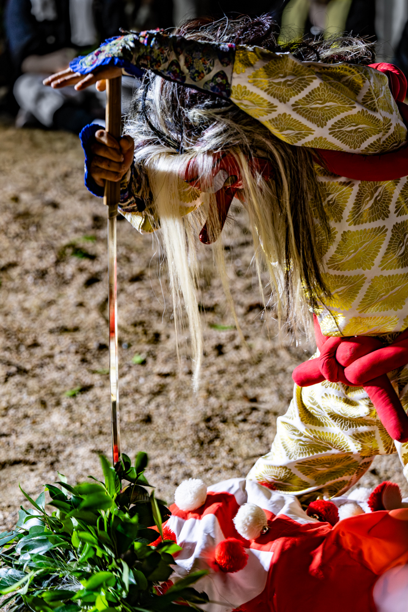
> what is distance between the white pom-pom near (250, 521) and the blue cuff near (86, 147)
Straight line: 0.69 metres.
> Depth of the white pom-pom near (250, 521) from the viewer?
Looks like 1.53 metres.
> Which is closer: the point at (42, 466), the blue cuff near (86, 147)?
Closer: the blue cuff near (86, 147)
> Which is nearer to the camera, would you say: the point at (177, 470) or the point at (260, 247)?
It's the point at (260, 247).
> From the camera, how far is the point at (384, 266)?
About 1.44 metres from the camera.
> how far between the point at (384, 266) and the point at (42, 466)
Roughly 0.98 metres.
